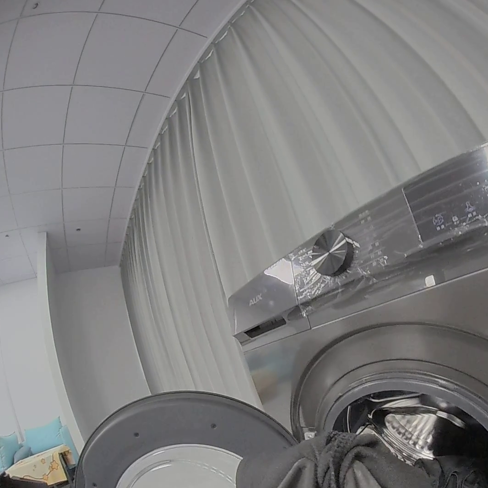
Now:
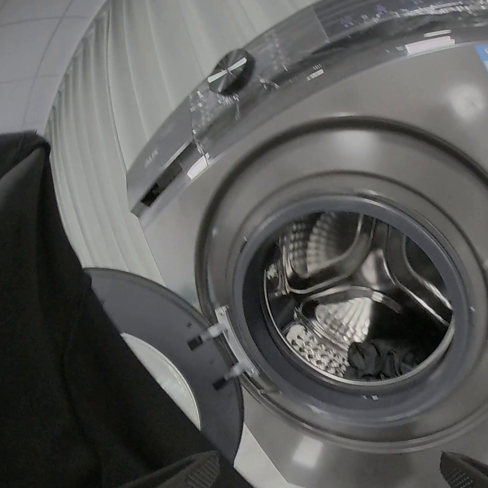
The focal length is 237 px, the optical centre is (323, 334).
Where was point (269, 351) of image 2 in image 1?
hidden
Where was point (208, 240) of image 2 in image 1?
[305, 383]
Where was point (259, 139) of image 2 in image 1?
[356, 322]
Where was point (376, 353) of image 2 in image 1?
[440, 472]
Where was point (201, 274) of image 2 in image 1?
[295, 405]
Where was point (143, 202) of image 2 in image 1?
[246, 333]
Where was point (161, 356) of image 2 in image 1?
hidden
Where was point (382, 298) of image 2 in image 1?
[446, 415]
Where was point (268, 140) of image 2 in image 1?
[365, 325]
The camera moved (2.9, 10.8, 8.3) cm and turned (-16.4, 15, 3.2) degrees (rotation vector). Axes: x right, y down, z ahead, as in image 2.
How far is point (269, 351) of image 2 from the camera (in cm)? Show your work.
Same point in image 1: hidden, so can't triangulate
Depth by eye ≈ 39.5 cm
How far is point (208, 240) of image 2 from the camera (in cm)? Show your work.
Same point in image 1: (305, 383)
Lens distortion: too large to triangulate
Depth by eye ≈ 30.5 cm
